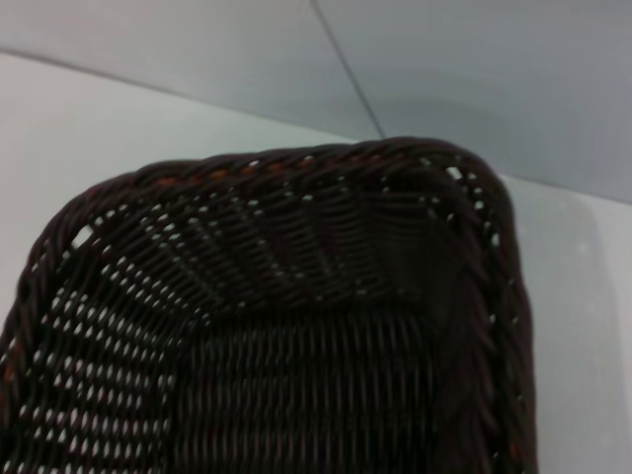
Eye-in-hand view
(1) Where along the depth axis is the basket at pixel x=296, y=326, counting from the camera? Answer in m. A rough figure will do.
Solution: ~0.35 m.
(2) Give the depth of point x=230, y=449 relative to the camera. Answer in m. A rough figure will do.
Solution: ~0.33 m.
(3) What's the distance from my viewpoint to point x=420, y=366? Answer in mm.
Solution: ~310 mm.
